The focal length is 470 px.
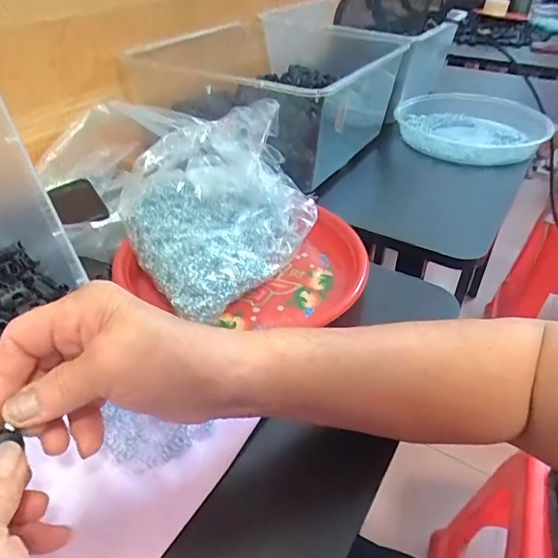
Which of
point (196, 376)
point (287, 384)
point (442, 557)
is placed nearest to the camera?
point (196, 376)

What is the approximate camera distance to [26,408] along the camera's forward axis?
23.3cm

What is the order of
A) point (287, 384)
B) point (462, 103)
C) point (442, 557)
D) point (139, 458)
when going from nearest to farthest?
point (287, 384)
point (139, 458)
point (462, 103)
point (442, 557)

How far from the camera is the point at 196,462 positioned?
1.017 ft

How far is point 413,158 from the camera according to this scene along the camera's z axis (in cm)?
72.8

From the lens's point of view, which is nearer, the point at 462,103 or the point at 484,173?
the point at 484,173

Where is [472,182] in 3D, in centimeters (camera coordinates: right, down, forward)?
(30.6, -15.3, 74.0)

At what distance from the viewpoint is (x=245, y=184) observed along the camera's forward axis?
0.48m

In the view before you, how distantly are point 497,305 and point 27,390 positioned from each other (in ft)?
5.04

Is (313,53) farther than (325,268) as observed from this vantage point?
Yes

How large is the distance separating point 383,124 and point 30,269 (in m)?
0.60

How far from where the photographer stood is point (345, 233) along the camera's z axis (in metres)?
0.49

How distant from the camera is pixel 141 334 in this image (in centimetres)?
22.7

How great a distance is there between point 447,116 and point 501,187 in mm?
169

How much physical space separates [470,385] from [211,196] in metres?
0.32

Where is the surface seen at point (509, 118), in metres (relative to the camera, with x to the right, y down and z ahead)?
(0.385, -0.268, 0.781)

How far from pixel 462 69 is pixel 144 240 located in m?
0.97

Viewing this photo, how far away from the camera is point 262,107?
438 mm

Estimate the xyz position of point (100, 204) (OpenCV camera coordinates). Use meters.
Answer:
(-0.197, -0.082, 0.519)

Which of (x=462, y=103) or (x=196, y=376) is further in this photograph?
(x=462, y=103)

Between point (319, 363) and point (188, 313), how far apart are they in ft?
0.56

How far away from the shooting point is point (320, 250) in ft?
1.66

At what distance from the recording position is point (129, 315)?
231 millimetres
